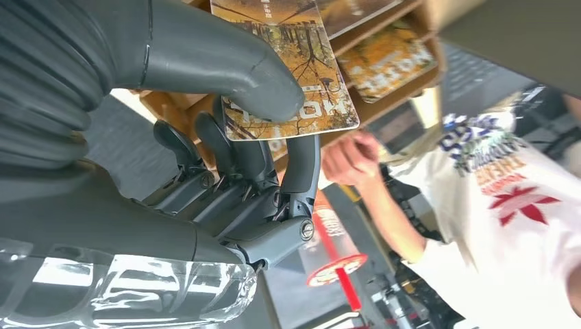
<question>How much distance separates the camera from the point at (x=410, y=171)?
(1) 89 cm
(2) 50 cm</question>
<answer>(1)</answer>
